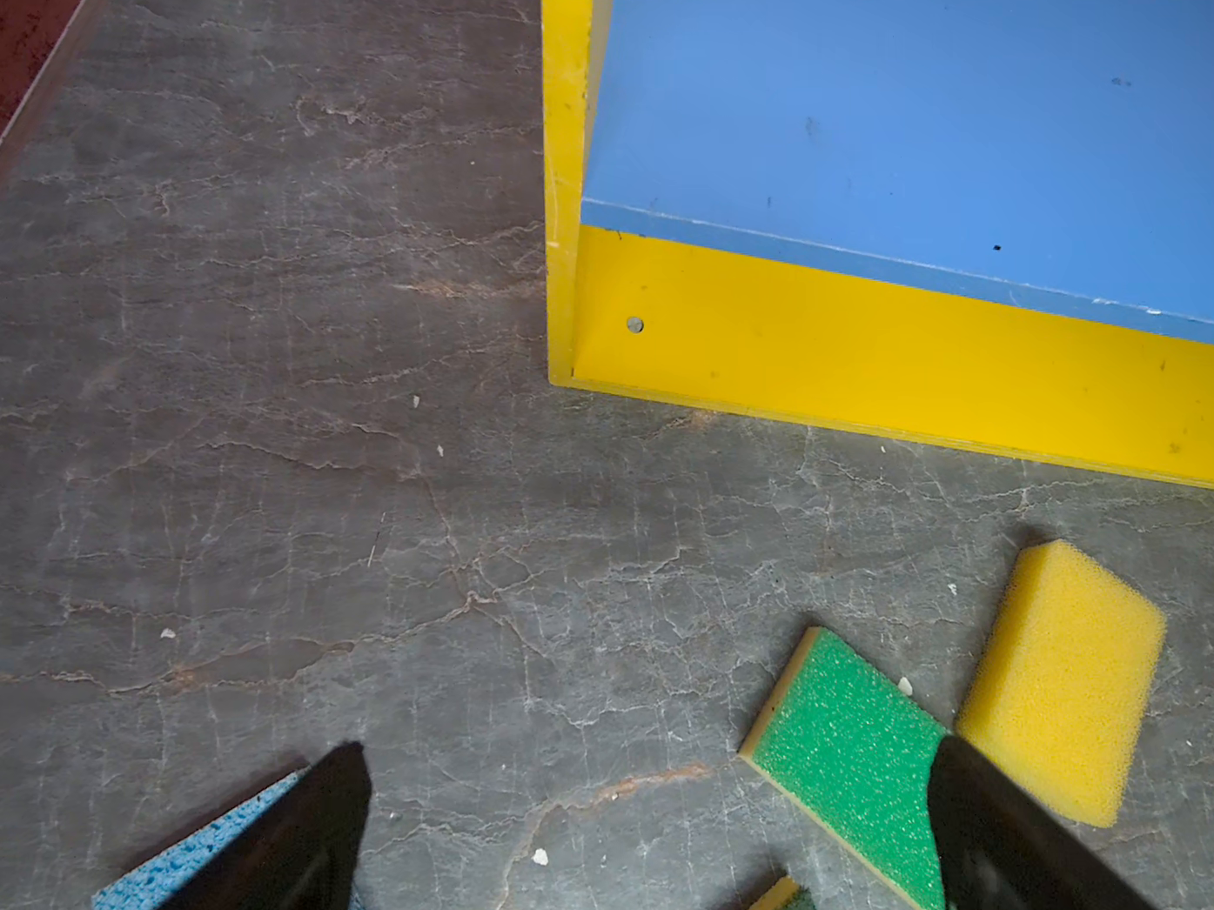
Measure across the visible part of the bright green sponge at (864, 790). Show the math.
Actual size ≈ 6.9 cm
Edge pixels: (829, 832), (930, 716)
Apparent size = sqrt((930 - 829)^2 + (832 - 716)^2) = 154 px
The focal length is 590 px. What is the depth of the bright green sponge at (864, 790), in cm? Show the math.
Depth = focal length * actual size / apparent size = 590 * 6.9 / 154 = 26.4 cm
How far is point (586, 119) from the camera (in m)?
0.167
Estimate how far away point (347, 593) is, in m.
0.276
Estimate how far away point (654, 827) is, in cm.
26.5
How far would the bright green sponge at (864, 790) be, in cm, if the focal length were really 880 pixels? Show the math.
Depth = focal length * actual size / apparent size = 880 * 6.9 / 154 = 39.4 cm
